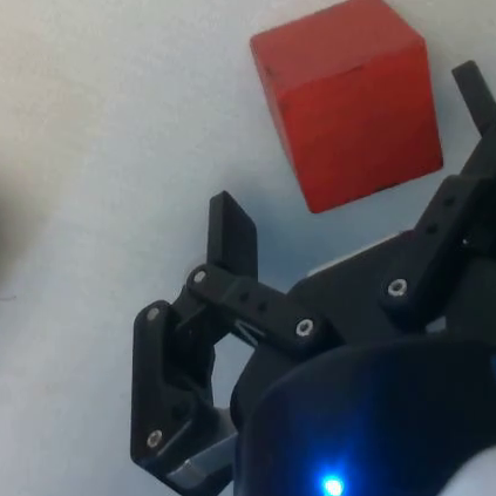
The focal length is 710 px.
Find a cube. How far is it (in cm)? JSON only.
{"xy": [345, 73], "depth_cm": 21.5}
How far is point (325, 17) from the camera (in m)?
0.249
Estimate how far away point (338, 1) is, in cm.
25.4
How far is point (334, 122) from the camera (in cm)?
22.5
